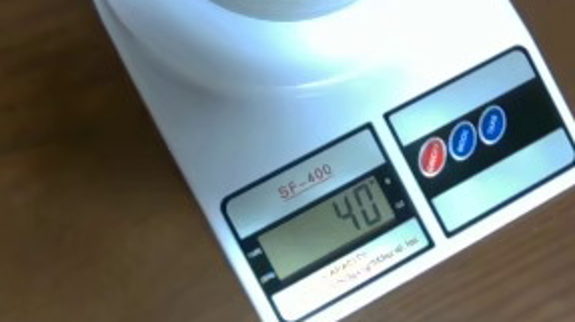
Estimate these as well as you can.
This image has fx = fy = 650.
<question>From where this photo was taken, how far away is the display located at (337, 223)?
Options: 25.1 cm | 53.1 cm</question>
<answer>25.1 cm</answer>
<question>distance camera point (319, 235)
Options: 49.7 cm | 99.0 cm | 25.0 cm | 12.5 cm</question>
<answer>25.0 cm</answer>
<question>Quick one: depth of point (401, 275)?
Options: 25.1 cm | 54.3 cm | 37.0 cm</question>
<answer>25.1 cm</answer>
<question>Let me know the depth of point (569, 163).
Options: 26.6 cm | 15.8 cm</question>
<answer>26.6 cm</answer>
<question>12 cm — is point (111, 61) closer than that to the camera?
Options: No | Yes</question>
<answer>No</answer>
